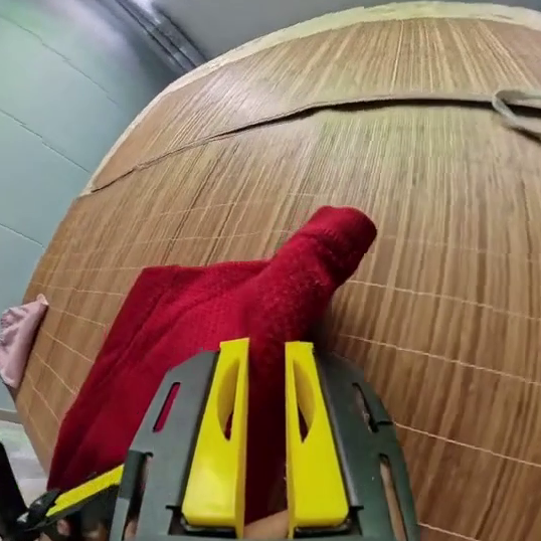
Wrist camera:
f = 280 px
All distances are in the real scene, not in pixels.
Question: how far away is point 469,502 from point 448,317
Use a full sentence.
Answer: Measured in 3D, the distance from point 448,317 to point 469,502 is 6.2 inches.

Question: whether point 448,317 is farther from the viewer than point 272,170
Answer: no

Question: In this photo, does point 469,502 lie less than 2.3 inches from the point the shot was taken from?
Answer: no

